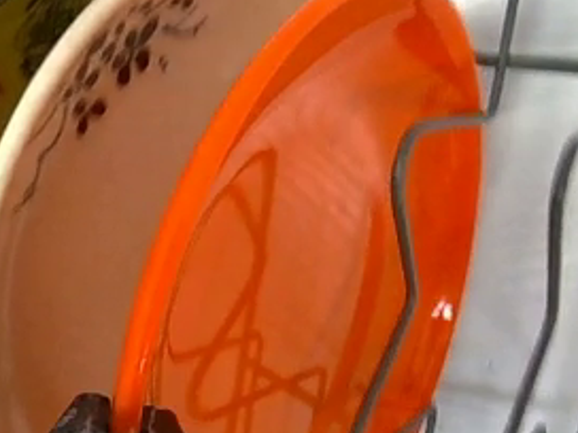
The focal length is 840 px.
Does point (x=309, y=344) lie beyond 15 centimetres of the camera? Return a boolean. True
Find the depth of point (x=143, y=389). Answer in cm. Roughly 12.5 centimetres.
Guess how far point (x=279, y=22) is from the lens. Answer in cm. Roughly 19.9 centimetres.
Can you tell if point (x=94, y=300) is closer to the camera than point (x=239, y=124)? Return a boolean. False
